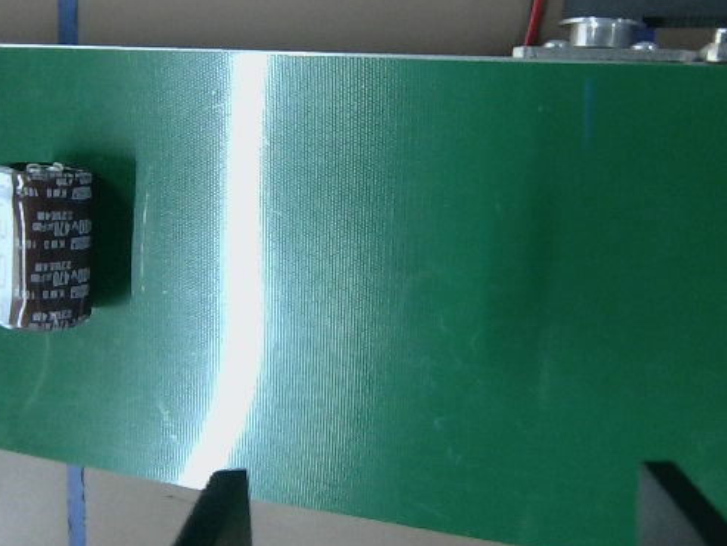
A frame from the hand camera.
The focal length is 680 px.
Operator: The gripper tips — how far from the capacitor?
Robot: I'd put it at 15.4 centimeters.
